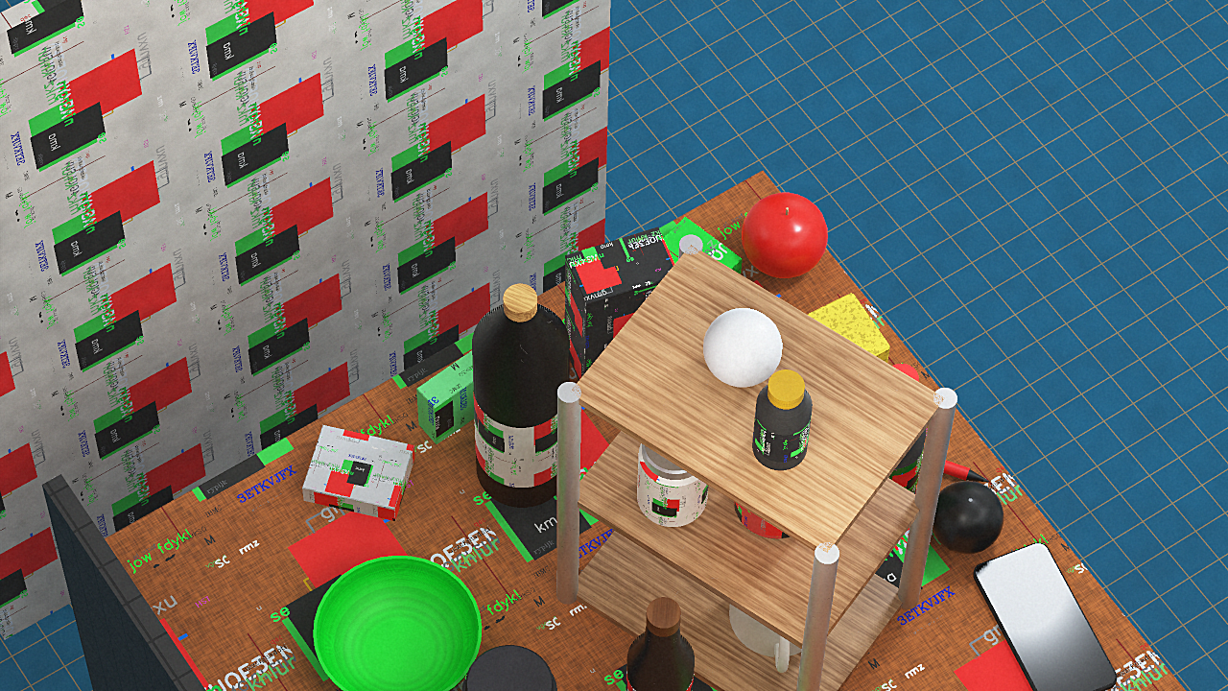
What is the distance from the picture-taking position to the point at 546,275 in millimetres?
4275

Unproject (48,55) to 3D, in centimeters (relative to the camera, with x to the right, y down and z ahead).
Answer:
(-51.3, -26.3, 337.0)

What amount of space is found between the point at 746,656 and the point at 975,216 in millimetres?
1184

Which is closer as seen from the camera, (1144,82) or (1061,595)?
(1061,595)

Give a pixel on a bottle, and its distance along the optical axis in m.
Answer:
(518,397), 3.335 m

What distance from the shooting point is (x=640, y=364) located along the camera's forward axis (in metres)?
3.156

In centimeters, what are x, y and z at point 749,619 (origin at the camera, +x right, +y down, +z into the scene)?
(12.4, 25.0, 338.5)

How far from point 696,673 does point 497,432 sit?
288 millimetres

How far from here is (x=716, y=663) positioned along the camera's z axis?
342.5 cm

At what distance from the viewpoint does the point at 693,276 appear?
320.1 cm

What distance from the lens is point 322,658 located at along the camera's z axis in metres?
3.393

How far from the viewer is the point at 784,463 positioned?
309.5 cm

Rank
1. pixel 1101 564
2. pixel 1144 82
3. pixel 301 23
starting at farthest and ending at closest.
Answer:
pixel 1144 82, pixel 1101 564, pixel 301 23

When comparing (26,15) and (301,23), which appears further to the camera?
(301,23)

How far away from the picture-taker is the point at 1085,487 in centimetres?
429.7

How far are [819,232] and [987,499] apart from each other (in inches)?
12.91

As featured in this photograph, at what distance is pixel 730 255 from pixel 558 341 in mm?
359

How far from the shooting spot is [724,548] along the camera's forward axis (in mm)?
3277
